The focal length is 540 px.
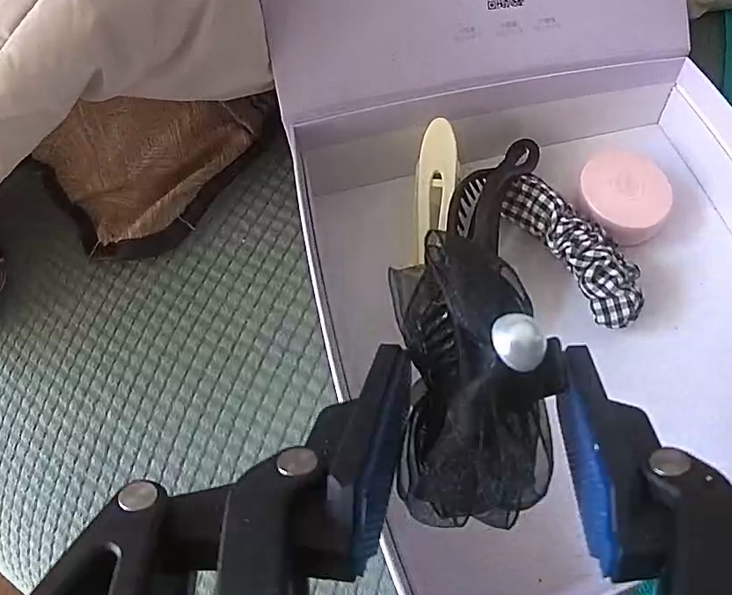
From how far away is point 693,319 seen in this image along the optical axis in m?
0.234

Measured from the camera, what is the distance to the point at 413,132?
0.855ft

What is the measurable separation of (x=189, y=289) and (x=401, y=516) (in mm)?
152

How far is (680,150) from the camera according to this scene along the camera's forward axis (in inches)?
10.88

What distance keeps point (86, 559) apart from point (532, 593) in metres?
0.185

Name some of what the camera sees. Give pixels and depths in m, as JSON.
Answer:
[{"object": "pearl bead", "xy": [517, 343], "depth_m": 0.097}, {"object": "checked scrunchie", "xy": [583, 252], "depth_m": 0.226}, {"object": "green sofa", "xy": [140, 366], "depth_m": 0.256}, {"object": "cream hair clip", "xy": [437, 179], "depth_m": 0.245}, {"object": "pink round case", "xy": [626, 194], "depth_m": 0.246}]

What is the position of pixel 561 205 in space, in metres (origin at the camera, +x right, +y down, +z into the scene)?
(0.091, -0.042, 0.238)

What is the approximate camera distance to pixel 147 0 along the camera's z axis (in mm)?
165

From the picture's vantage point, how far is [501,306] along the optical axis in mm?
109

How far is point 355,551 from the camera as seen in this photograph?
0.251ft

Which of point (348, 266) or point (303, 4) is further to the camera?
point (348, 266)

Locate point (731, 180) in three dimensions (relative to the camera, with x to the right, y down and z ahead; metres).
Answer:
(0.196, -0.059, 0.239)

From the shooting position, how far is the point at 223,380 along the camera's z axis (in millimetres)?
252

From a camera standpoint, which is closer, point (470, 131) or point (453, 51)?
point (453, 51)

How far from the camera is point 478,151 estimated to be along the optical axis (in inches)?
11.13

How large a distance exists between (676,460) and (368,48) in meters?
0.214

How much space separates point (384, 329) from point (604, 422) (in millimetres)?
167
